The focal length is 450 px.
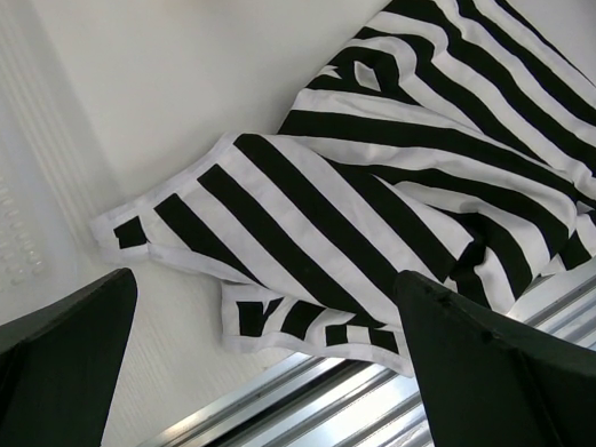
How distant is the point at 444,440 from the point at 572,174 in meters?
0.385

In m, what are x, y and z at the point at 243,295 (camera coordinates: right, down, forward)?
(-0.041, 0.053, 0.330)

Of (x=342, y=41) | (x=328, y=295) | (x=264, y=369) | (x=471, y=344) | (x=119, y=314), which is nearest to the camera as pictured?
(x=471, y=344)

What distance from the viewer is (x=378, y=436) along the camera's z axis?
0.360m

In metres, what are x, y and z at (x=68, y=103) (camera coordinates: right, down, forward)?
(-0.182, -0.095, 0.342)

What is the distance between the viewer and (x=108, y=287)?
0.396 ft

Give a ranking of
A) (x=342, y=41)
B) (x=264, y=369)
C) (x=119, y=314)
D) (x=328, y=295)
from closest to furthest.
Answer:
(x=119, y=314) → (x=328, y=295) → (x=264, y=369) → (x=342, y=41)

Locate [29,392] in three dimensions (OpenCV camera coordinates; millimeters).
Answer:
(-51, 32, 81)

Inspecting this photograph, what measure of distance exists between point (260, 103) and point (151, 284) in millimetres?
171

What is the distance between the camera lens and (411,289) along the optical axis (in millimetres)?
141

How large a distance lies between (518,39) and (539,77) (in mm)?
40

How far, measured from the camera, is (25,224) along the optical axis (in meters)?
0.323

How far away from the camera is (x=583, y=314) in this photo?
40.7 centimetres

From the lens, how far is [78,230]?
333 mm

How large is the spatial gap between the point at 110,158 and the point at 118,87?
59mm

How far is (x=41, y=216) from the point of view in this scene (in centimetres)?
32.6

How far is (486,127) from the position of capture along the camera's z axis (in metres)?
0.407

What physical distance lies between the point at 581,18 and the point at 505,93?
122mm

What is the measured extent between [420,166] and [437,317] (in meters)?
0.228

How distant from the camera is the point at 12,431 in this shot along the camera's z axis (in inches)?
2.97

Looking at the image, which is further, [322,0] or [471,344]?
[322,0]

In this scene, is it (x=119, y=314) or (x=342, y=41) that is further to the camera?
(x=342, y=41)

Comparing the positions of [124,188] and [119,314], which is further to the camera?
[124,188]
